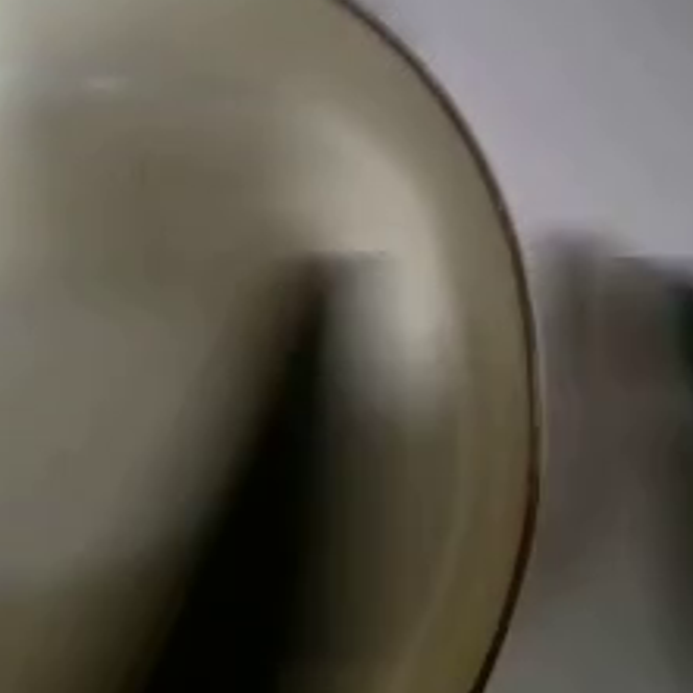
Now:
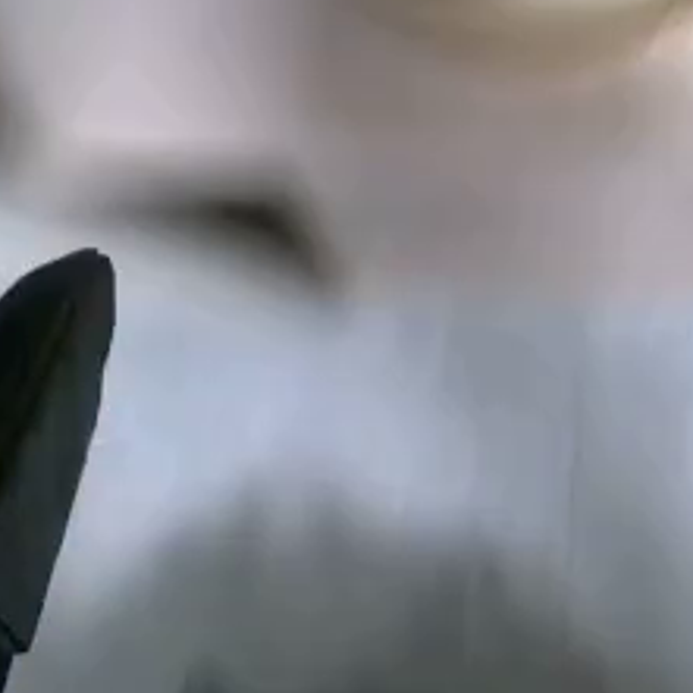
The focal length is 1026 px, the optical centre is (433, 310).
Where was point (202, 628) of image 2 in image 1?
out of view
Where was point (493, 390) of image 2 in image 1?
out of view
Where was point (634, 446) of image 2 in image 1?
out of view
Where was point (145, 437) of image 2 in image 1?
out of view
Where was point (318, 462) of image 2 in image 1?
out of view
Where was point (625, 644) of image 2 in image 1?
out of view
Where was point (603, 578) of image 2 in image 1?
out of view
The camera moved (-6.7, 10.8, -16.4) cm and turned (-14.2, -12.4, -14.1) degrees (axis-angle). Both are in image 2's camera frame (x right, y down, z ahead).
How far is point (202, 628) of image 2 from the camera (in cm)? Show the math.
Match in image 1: out of view, so can't triangulate
Depth ≈ 78.9 cm
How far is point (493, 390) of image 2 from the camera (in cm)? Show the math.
Match in image 1: out of view, so can't triangulate
Depth ≈ 74.0 cm
